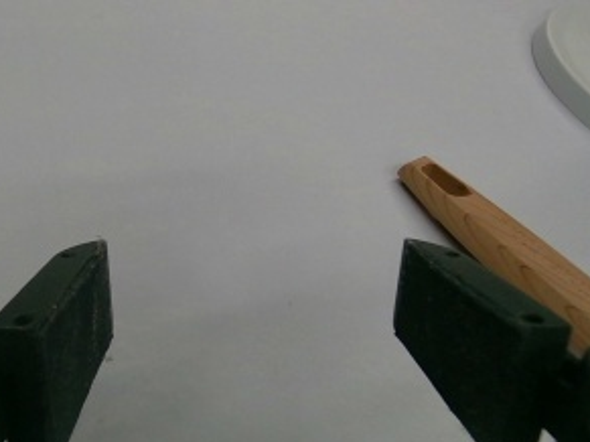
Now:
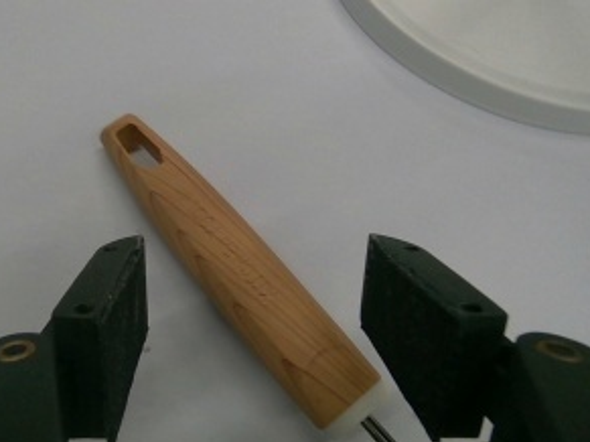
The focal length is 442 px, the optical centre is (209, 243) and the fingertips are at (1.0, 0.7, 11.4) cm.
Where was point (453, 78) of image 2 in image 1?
out of view
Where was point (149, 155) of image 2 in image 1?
[455, 188]
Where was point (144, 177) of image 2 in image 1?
[457, 203]
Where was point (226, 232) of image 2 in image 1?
[547, 252]
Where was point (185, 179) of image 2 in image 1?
[495, 209]
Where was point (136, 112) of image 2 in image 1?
[430, 157]
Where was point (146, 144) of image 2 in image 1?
[448, 180]
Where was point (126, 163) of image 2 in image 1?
[435, 191]
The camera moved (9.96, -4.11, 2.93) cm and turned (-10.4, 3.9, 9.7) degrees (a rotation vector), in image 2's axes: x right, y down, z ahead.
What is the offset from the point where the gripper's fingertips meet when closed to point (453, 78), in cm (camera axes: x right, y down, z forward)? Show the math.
Match in image 1: out of view, so can't triangulate
Depth by eye ≈ 18.1 cm
Right of the camera ≈ 10.1 cm
Down from the camera ≈ -6.9 cm
Offset = (right, down, depth) − fingertips = (10.1, -6.9, 18.1) − (1.0, 0.7, 11.4) = (9.1, -7.6, 6.7) cm
Between the fingers? no
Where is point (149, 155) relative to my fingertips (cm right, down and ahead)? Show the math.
Match in image 1: (455, 188)
Lens distortion: small
Corrected for the turn = (455, 188) rotated by (10.4, -3.9, -9.7) degrees = (408, 68)
Shift in x = 408 − 149 = 259 px
Pixels from centre = 408 − 209 = 199 px
Depth = (focal length × move right − pixels from centre × move ahead) / shift = (442 × 9.96 − 199 × 2.93) / 259 = (4402.32 − 583.07) / 259 = 3819.25 / 259 = 14.7 cm
Right of the camera = (x − centre x) × depth / focal length = (149 − 209) × 14.7 / 442 = -2.0 cm
Down from the camera = (y − centre y) × depth / focal length = (155 − 243) × 14.7 / 442 = -2.9 cm
Offset = (right, down, depth) − fingertips = (-2.0, -2.9, 14.7) − (1.0, 0.7, 11.4) = (-3.0, -3.6, 3.3) cm
Between the fingers? no
